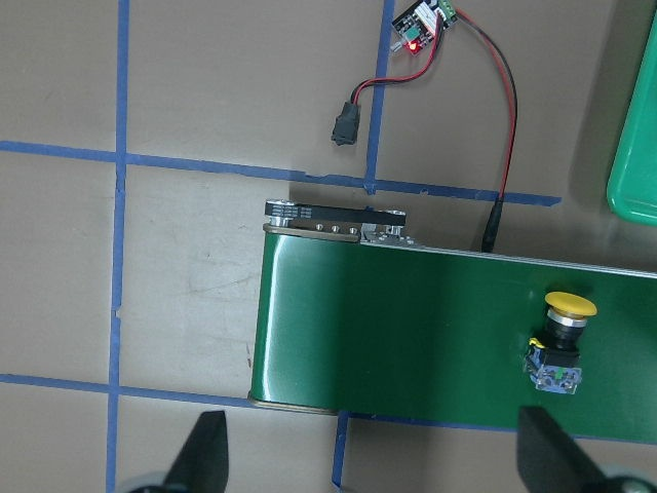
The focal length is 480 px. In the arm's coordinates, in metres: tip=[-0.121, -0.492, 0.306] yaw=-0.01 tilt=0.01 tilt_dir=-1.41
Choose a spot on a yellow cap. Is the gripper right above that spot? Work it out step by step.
Yellow cap: at (569, 303)
Spot straight below the gripper: (347, 281)
Offset right in the picture ≈ 0.180 m
Offset up in the picture ≈ -0.019 m
Picture right, in the arm's axes = (cos(yaw), sin(yaw)) = (cos(-0.01), sin(-0.01)) = (1.000, -0.010)
Picture up, in the arm's axes = (-sin(yaw), cos(yaw)) = (0.010, 1.000)
Move = offset right × picture right + offset up × picture up = 0.180 × (1.000, -0.010) + (-0.019) × (0.010, 1.000) = (0.180, -0.021) m
Target = tip + move = (-0.121, -0.492) + (0.180, -0.021) = (0.059, -0.513) m
Length of the move = √(0.180² + (-0.021)²) = 0.181 m
Lined up (within 0.02 m)? 0.181 ≥ 0.02, so no
